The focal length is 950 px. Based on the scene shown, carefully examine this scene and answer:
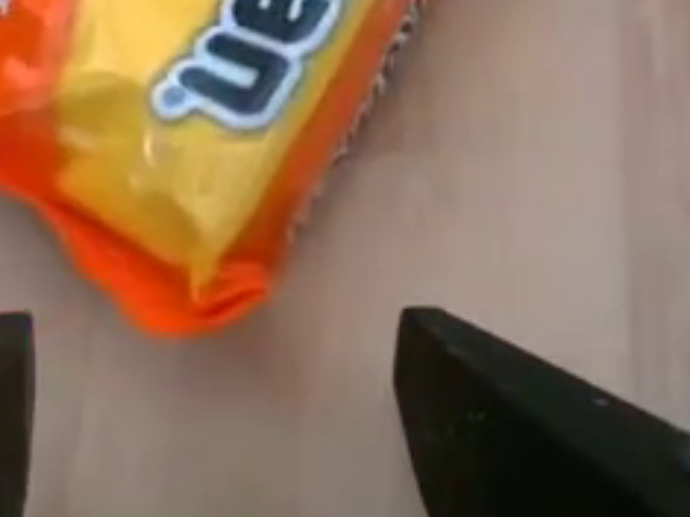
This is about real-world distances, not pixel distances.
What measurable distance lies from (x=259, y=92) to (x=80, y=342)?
4.9 cm

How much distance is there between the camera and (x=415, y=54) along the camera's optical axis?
141 mm

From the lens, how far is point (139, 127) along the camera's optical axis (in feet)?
0.367

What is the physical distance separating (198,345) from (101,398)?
0.016m

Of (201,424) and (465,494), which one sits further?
(201,424)

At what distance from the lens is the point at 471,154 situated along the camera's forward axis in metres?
0.133

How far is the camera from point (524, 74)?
0.445 feet

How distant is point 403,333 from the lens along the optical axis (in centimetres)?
10.9

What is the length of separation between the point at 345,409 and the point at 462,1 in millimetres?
62

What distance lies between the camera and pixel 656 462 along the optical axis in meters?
0.076

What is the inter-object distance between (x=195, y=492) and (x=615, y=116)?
7.2 centimetres

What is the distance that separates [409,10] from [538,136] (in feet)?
0.077

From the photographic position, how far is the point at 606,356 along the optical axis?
120 millimetres

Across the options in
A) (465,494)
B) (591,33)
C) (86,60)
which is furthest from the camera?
(591,33)

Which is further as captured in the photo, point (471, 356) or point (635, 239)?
point (635, 239)

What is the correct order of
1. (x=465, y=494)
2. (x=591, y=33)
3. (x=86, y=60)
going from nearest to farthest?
1. (x=465, y=494)
2. (x=86, y=60)
3. (x=591, y=33)

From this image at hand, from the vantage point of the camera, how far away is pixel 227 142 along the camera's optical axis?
11.0 centimetres

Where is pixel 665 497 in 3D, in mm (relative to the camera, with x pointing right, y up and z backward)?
(20, -16, -71)

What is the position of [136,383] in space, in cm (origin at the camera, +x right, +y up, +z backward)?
(-2.9, -1.7, -13.1)

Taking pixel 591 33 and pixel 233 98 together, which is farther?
pixel 591 33

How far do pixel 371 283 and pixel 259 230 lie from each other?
0.022m

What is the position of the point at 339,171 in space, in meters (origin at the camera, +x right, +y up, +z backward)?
(-0.001, 0.012, -0.136)

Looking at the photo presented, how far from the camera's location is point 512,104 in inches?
5.30
